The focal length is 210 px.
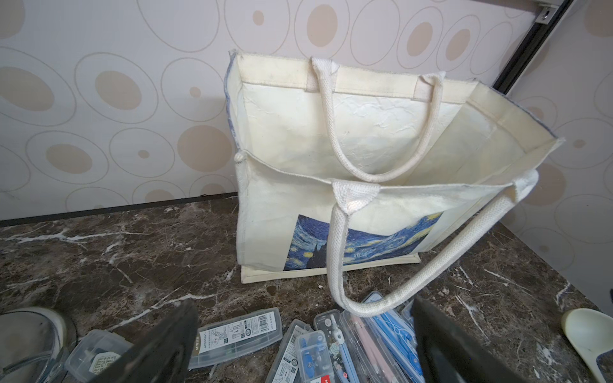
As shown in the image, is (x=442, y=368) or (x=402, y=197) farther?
(x=402, y=197)

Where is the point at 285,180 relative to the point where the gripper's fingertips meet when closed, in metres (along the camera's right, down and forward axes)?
(-0.016, -0.059, 0.095)

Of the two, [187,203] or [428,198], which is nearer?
[428,198]

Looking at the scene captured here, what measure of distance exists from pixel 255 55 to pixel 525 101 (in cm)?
71.3

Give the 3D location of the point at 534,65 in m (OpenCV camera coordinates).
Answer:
(0.575, -0.293, 0.532)

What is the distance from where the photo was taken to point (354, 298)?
37.4 cm

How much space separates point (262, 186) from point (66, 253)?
1.338 feet

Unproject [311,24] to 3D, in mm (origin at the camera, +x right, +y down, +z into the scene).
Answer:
(12, -267, 367)

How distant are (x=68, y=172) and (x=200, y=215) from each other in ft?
0.773

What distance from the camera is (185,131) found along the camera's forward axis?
415mm

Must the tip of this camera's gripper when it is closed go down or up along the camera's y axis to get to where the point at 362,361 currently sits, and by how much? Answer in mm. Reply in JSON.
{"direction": "down", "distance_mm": 169}

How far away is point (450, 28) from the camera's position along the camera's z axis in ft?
1.484

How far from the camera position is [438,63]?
19.72 inches

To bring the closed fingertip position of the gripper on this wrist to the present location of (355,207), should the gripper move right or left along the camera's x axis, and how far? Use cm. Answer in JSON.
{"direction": "right", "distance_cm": 4.1}

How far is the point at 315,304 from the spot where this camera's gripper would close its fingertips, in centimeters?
29.2

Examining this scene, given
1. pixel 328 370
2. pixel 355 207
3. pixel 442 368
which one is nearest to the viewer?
pixel 442 368

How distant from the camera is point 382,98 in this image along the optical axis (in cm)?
29.8

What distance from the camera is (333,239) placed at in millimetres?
185

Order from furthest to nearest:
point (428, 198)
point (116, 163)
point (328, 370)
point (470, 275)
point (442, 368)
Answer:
point (470, 275), point (116, 163), point (328, 370), point (428, 198), point (442, 368)

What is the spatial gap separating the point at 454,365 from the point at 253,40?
427 mm

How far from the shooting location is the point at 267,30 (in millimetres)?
353

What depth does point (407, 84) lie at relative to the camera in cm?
29.1

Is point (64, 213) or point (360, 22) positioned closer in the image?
point (360, 22)

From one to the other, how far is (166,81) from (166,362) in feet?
1.319

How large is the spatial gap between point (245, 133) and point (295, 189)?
10.0cm

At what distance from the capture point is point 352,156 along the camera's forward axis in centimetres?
35.5

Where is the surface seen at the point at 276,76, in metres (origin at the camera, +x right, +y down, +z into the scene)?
(-0.031, -0.121, 0.243)
